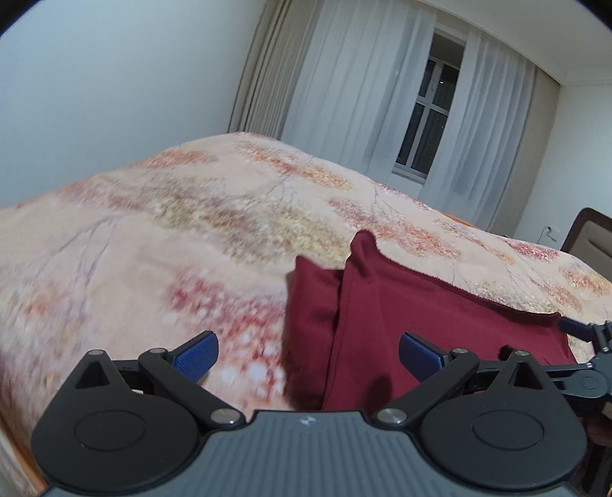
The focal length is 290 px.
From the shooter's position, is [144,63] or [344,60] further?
[344,60]

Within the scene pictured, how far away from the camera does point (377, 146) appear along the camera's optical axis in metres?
2.521

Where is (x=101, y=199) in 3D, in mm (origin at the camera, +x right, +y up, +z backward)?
(-275, 88, -297)

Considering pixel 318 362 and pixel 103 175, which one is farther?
pixel 103 175

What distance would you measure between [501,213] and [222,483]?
10.800ft

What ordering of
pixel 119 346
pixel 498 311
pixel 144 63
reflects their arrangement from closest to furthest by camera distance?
pixel 119 346 → pixel 498 311 → pixel 144 63

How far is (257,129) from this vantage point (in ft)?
8.335

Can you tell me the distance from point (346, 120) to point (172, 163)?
2.376 meters

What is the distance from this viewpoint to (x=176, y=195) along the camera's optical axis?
358 mm

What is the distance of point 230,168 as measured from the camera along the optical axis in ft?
1.688

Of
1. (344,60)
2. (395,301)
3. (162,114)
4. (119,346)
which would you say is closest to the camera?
(119,346)

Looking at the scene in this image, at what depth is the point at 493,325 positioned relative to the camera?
322 mm

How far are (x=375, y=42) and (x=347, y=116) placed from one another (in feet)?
2.828

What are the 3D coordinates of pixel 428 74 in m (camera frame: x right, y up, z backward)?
(1.464, 2.334, -2.663)

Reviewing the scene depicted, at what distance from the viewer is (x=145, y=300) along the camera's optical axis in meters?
0.184

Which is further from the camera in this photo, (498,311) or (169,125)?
(169,125)

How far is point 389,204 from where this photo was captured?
0.676m

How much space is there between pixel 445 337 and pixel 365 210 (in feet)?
1.215

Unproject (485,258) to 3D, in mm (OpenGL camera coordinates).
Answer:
(417, 17, -579)

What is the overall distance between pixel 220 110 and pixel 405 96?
68.59 inches

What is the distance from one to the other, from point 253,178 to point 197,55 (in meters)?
1.780

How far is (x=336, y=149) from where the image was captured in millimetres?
2582

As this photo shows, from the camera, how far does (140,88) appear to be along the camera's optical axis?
1158mm
